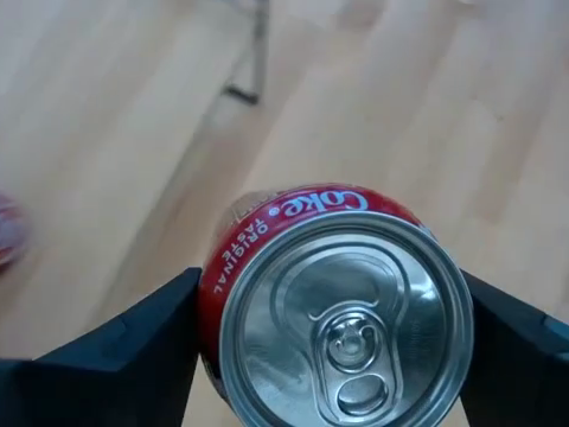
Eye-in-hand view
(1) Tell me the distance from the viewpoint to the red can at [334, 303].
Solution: 8.0 centimeters
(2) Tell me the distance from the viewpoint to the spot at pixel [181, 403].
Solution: 7.8 centimeters
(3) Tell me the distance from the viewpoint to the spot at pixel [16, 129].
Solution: 26.3 centimeters
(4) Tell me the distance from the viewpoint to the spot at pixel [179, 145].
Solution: 27.4 centimeters
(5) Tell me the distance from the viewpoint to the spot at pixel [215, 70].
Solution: 28.6 centimeters
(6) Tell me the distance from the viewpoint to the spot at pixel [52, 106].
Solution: 26.9 centimeters
